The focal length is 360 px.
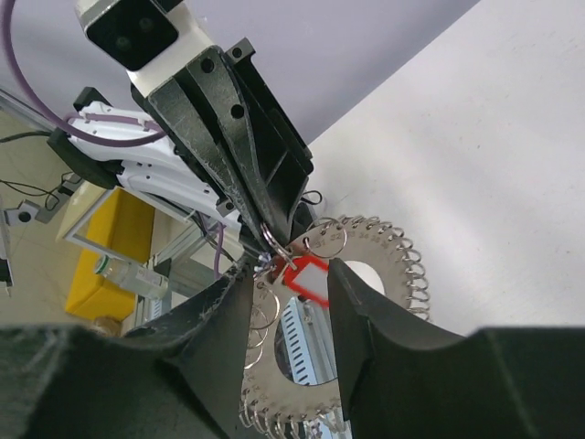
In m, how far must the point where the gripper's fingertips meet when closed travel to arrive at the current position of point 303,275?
0.025

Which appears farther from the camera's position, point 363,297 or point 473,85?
point 473,85

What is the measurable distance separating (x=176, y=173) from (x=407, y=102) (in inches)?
16.76

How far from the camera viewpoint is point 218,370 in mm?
80

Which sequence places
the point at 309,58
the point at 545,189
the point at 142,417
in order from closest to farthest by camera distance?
the point at 142,417, the point at 545,189, the point at 309,58

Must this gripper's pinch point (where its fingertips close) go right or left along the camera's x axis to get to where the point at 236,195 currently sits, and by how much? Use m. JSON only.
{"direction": "left", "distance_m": 0.029}

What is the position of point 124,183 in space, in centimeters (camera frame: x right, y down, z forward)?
(-24.7, -5.6, 51.7)

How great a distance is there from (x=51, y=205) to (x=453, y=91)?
0.827 meters

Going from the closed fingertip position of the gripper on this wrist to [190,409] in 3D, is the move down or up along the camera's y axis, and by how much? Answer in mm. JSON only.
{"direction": "down", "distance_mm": 17}

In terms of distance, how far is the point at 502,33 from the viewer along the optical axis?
1.904 feet

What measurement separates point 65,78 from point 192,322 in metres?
0.749

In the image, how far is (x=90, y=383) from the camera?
0.036m

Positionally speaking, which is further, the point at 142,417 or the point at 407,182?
the point at 407,182

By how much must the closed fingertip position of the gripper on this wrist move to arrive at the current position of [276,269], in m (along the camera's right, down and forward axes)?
(-0.007, 0.005, 0.022)

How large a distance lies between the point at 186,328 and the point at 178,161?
355 mm

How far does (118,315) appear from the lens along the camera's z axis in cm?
248.8

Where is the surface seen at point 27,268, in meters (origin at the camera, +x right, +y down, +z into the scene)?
(-1.785, 0.311, 2.360)

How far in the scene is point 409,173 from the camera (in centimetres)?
56.6

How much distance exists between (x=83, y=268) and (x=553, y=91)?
286.0 cm

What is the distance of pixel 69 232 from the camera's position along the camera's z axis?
2.019m

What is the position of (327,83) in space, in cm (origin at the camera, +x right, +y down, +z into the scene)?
(7.3, -29.9, 76.8)

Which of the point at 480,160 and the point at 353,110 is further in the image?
the point at 353,110

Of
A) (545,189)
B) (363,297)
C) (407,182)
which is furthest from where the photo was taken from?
(407,182)

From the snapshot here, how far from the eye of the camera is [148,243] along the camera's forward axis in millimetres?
2864

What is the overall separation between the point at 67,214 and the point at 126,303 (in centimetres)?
69.4

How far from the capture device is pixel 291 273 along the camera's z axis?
0.170m

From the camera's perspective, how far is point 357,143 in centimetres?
68.2
